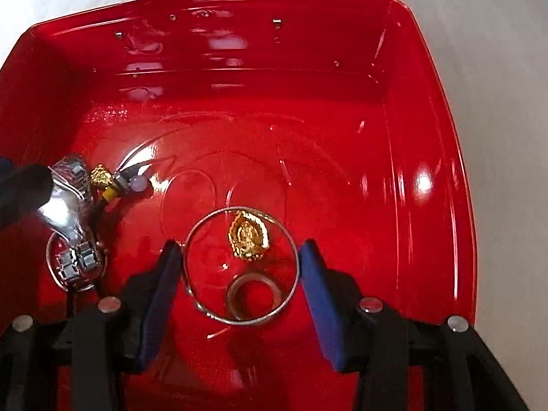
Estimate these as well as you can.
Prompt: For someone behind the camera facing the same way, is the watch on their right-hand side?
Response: no

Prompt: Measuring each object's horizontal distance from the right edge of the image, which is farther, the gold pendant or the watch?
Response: the watch

